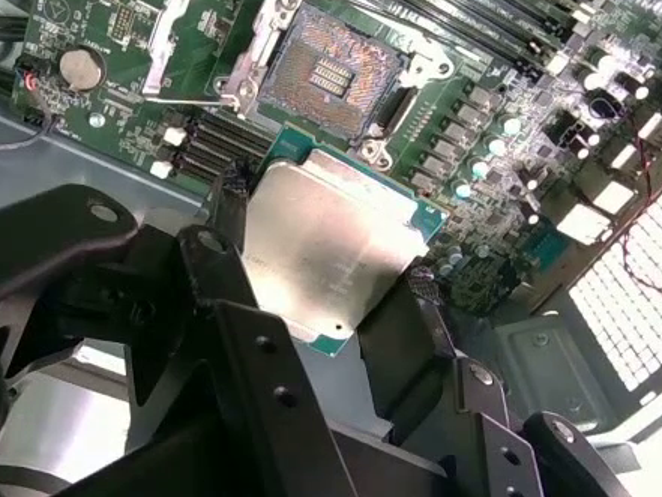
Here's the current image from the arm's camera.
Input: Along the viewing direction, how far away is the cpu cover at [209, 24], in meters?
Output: 0.285 m
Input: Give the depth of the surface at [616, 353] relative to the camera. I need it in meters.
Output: 0.287 m
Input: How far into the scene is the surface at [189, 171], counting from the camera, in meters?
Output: 0.320 m
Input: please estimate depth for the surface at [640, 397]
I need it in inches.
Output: 10.4 in
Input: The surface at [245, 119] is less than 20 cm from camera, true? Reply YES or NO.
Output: NO
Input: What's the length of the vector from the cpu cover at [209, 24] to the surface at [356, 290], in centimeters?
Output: 18.8 cm
